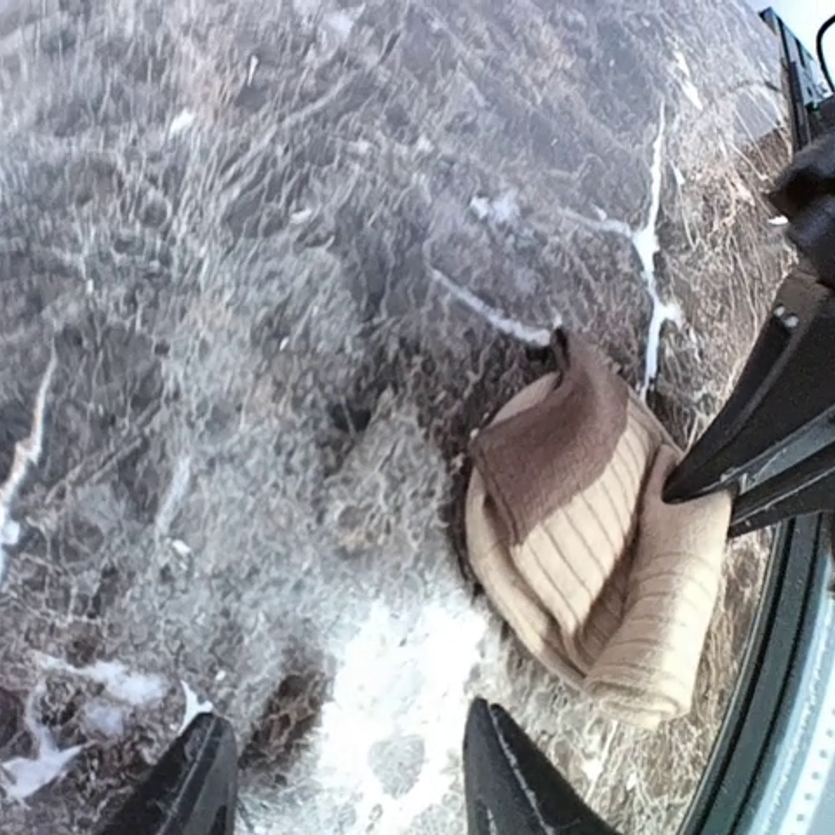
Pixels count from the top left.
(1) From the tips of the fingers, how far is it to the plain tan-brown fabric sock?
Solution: 0.074 meters
